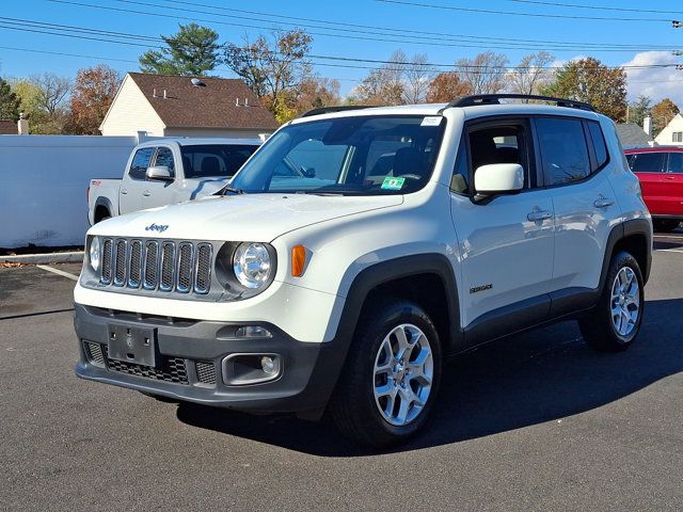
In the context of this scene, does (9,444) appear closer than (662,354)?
Yes

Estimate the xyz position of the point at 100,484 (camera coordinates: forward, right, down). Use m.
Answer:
(4.11, -1.20, 1.14)

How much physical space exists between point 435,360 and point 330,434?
2.51ft

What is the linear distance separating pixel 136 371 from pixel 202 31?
73.7 meters

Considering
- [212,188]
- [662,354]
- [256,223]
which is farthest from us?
[212,188]

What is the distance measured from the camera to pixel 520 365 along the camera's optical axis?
644 cm

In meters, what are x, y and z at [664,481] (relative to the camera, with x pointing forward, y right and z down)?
(4.13, 1.61, 1.13)

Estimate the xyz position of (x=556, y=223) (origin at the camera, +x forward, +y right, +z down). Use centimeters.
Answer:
(576, 150, -23)

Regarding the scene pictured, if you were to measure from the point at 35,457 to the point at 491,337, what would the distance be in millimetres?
2790

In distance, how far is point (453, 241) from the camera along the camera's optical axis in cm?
483

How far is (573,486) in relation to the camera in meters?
4.07

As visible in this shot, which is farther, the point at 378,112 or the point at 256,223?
the point at 378,112

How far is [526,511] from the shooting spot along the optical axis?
379 centimetres

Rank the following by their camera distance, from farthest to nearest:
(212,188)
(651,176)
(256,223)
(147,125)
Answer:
1. (147,125)
2. (651,176)
3. (212,188)
4. (256,223)

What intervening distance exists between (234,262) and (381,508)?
4.57 ft

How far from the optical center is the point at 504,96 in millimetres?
5902

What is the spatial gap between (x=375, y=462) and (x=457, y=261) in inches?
49.6

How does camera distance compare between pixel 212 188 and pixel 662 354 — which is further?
pixel 212 188

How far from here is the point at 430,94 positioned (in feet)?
218

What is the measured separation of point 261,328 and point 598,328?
11.6 ft

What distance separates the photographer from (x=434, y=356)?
4.80 m

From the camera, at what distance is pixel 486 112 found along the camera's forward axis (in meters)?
5.52

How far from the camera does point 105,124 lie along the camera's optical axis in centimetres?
5903
